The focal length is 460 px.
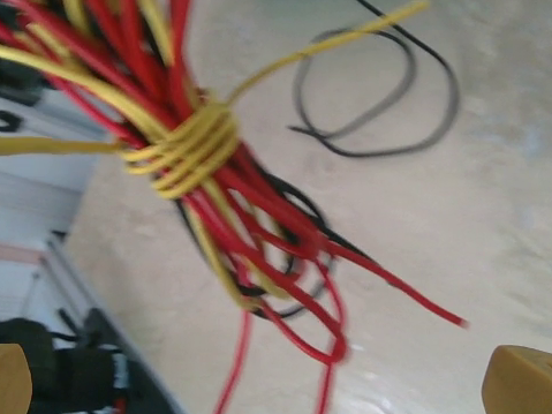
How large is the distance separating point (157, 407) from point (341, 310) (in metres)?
0.229

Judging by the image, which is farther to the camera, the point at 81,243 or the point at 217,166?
the point at 81,243

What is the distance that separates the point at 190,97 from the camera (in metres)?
0.116

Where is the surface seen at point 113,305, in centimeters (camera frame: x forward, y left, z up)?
(53.2, 19.4, -11.7)

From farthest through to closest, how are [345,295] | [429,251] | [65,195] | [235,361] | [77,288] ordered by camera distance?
[65,195] > [77,288] > [235,361] > [345,295] > [429,251]

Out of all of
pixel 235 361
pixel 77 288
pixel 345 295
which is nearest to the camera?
pixel 345 295

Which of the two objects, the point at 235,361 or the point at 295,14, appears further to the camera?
the point at 295,14

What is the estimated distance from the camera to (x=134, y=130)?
0.119 m

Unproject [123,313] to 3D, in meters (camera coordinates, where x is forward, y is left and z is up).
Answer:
(0.514, 0.175, -0.122)

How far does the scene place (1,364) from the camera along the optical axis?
0.084 meters

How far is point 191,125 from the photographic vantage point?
0.381ft

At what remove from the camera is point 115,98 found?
0.114 metres

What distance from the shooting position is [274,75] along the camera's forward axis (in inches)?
16.83

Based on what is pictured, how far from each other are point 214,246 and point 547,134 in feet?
0.719

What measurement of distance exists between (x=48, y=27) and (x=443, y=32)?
283 millimetres

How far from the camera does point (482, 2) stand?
1.001 ft

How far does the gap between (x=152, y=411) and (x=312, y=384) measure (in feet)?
0.609

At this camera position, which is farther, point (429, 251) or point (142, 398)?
point (142, 398)

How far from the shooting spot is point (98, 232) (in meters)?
0.597

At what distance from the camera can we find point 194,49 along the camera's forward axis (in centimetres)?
53.7

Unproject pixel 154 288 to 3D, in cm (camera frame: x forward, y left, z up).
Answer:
(48.1, 13.0, -8.8)

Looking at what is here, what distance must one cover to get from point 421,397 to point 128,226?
39.3 centimetres

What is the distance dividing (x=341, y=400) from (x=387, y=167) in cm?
16.3
